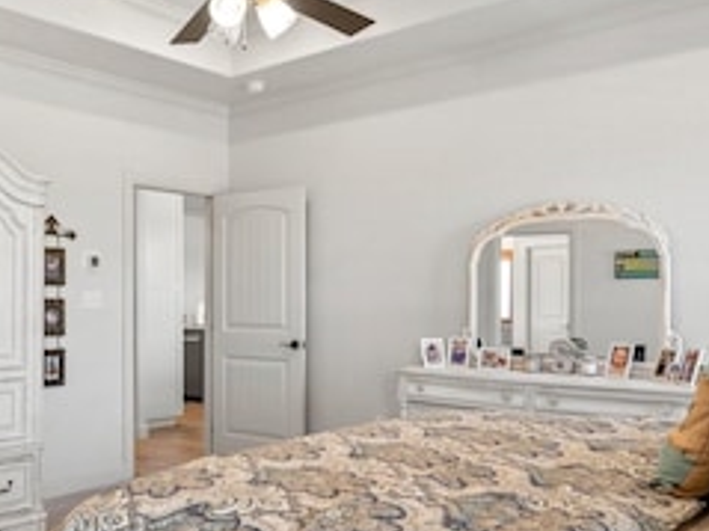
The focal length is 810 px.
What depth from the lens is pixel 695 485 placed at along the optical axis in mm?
1749

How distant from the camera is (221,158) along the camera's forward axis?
18.8 ft

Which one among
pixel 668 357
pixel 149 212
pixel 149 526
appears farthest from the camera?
pixel 149 212

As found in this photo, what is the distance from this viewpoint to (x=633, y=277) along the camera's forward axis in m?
4.27

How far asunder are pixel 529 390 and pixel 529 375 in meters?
0.09

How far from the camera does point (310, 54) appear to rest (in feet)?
15.6

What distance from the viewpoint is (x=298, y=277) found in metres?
5.24

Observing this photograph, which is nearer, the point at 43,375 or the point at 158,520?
the point at 158,520

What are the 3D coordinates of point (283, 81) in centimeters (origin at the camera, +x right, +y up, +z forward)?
(-50, 116, 525)

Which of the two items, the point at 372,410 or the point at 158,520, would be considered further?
the point at 372,410

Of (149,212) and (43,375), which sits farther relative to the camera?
(149,212)

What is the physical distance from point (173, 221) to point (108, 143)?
2.92 m

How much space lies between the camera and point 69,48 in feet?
14.3

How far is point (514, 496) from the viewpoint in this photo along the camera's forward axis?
167cm

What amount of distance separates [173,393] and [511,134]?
4482 millimetres

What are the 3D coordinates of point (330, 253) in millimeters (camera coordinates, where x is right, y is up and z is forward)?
(-196, 67, 5282)

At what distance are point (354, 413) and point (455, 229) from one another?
131 cm

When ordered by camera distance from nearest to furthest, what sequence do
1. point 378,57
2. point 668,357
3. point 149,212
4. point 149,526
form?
point 149,526
point 668,357
point 378,57
point 149,212

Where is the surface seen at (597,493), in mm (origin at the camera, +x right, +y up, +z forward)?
(472, -467, 1739)

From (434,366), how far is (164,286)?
12.8 ft

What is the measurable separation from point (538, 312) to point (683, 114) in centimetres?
116

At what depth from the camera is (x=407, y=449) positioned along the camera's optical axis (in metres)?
2.14

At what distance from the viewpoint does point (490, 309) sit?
464cm
